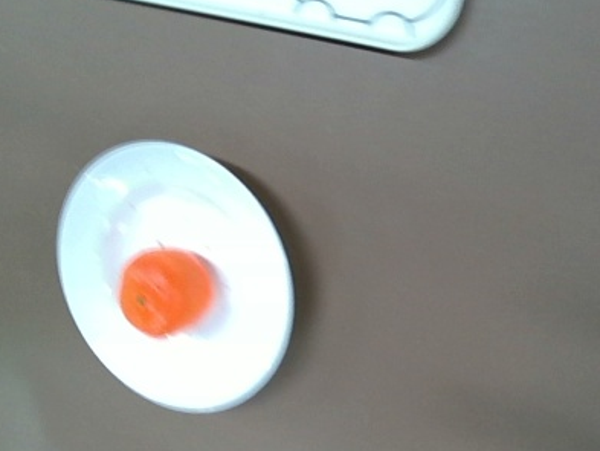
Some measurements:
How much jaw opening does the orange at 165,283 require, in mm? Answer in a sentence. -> The real-world width of the orange at 165,283 is close to 74 mm.
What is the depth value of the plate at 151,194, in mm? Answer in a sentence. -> Seen from the camera, the plate at 151,194 lies at a depth of 488 mm.
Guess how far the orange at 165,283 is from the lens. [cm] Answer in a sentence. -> The distance from the camera to the orange at 165,283 is 44.9 cm.
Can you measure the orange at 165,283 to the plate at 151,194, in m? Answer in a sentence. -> The vector from the orange at 165,283 to the plate at 151,194 has a length of 0.086 m.
